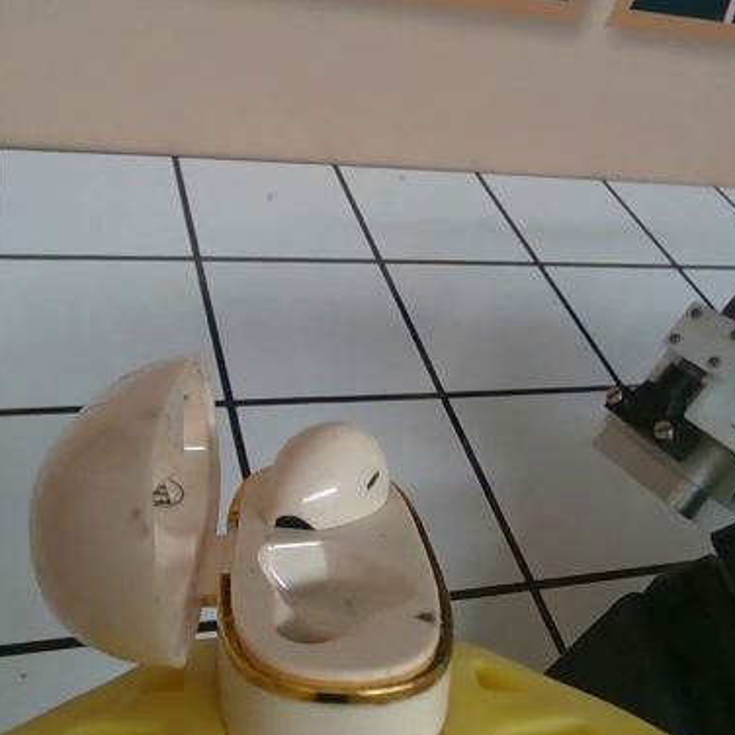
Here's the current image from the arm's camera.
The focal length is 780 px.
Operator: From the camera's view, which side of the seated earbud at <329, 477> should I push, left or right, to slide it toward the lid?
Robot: Right.
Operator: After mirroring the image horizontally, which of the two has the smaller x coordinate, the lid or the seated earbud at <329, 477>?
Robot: The seated earbud.
